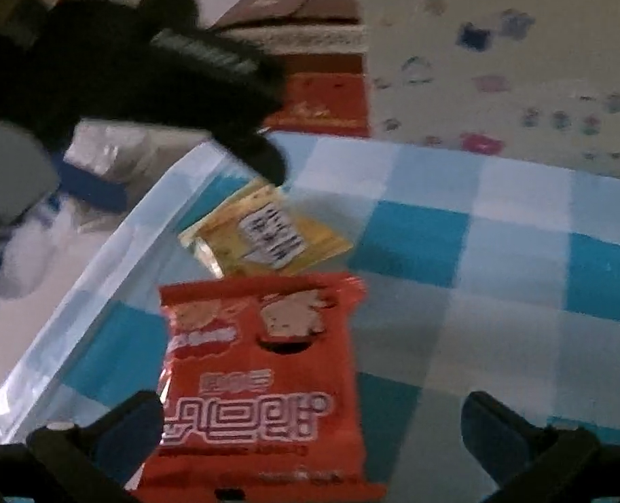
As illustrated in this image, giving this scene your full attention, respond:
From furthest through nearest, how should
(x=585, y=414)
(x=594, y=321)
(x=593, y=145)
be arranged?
(x=593, y=145) → (x=594, y=321) → (x=585, y=414)

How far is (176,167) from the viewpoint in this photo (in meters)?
0.345

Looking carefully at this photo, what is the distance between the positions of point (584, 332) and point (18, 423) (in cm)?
27.1

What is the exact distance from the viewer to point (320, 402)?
0.172 m

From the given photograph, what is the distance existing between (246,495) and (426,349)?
9.8 cm

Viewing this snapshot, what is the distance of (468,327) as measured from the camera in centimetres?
21.6

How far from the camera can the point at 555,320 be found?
0.210 meters

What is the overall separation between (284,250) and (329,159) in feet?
0.303

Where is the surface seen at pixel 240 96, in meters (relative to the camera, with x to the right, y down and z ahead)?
(-0.022, -0.049, 0.154)

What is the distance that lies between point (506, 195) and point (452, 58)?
3.32 inches

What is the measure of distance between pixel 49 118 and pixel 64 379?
0.448 feet

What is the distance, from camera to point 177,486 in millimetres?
160

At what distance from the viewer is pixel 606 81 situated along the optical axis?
0.772 feet

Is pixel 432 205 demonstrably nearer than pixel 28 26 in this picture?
No

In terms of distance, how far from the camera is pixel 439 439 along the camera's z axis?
181mm

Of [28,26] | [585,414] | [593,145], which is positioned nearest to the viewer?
[28,26]

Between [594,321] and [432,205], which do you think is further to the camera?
[432,205]

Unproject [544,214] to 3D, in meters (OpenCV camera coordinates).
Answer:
(0.129, -0.021, 0.257)

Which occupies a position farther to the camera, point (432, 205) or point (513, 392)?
point (432, 205)

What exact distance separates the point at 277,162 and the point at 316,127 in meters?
0.359

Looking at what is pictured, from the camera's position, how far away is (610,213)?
251 mm

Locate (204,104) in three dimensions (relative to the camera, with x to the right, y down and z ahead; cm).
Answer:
(-3.4, -4.8, 15.9)

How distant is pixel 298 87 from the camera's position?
0.517 meters
